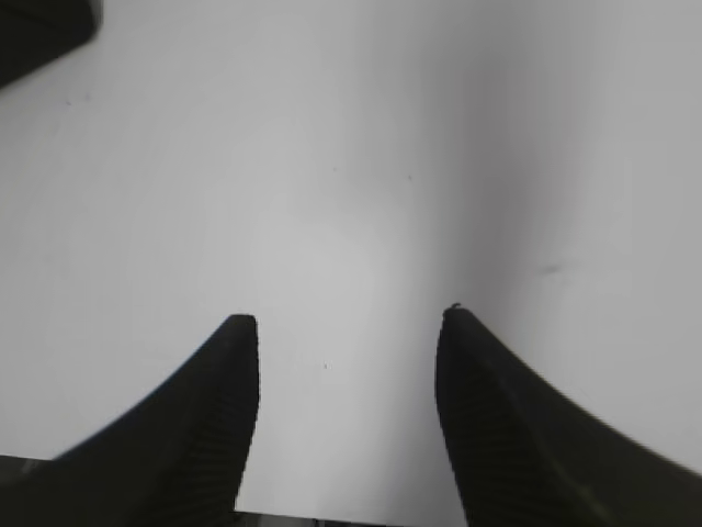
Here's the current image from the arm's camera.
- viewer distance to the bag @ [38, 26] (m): 0.243
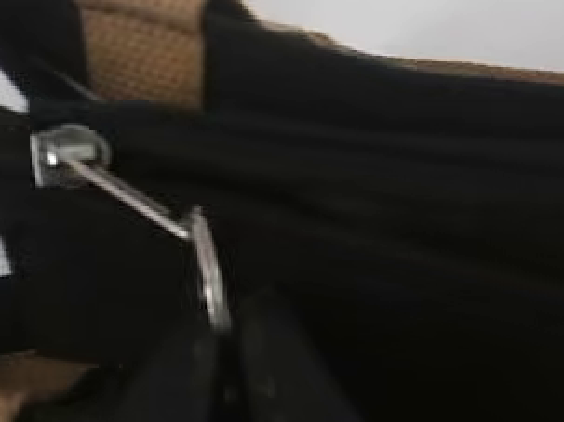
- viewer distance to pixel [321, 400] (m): 0.092
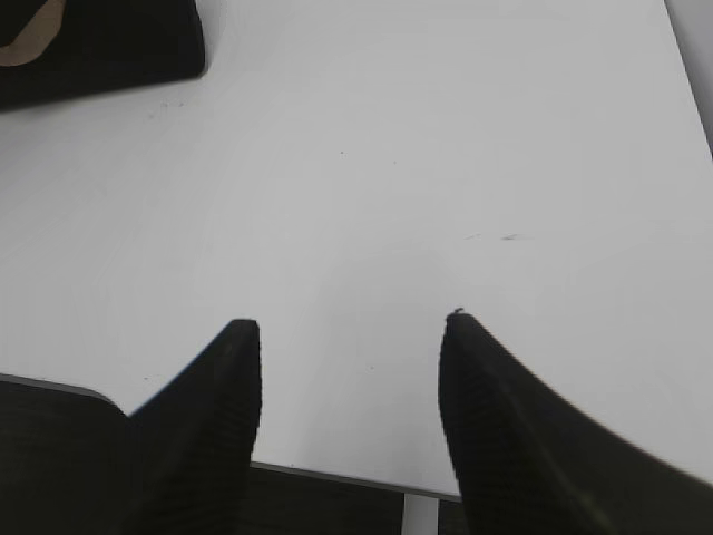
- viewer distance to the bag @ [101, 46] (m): 0.409
